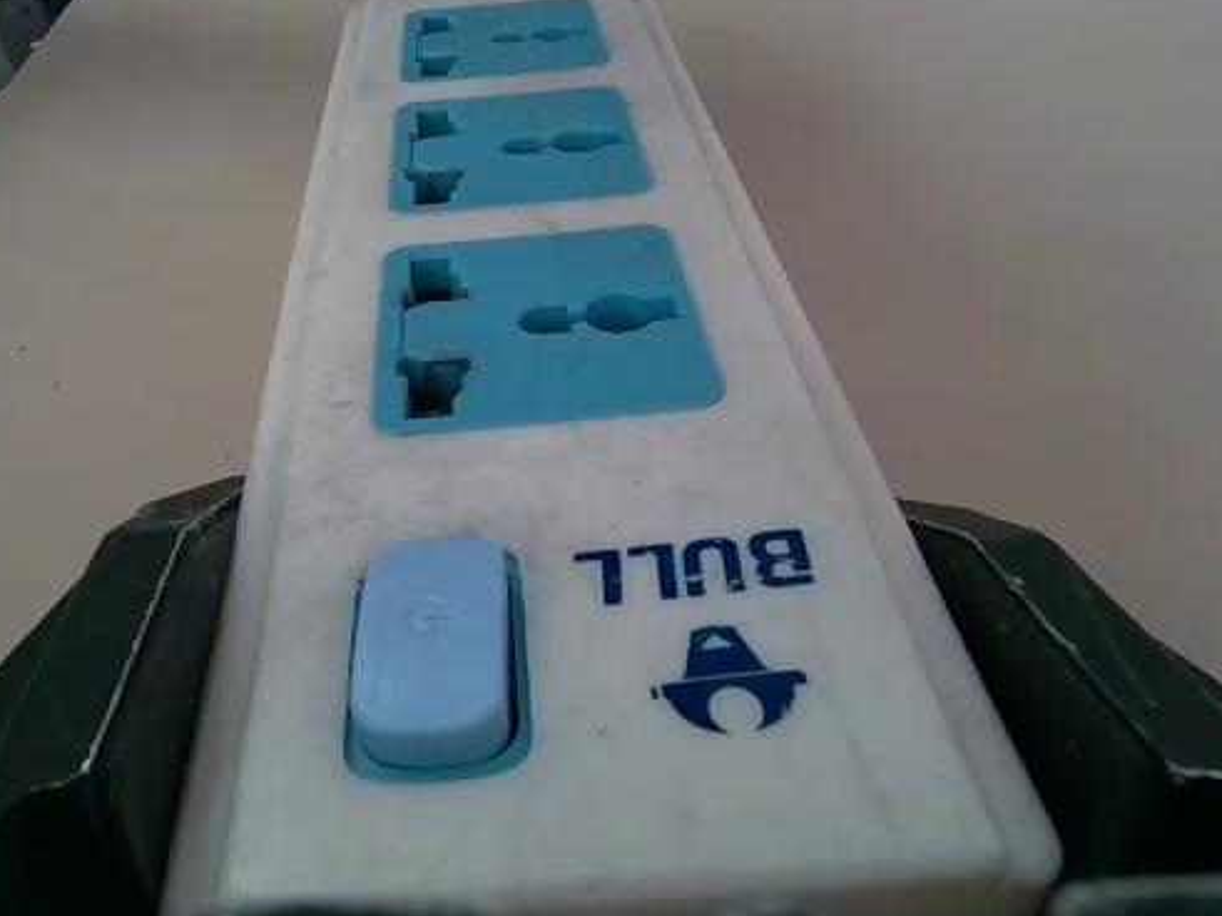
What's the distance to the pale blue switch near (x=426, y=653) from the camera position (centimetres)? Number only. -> 6.6
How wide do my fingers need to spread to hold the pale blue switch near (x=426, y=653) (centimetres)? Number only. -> 1.0
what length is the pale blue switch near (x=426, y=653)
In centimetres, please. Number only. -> 1.6
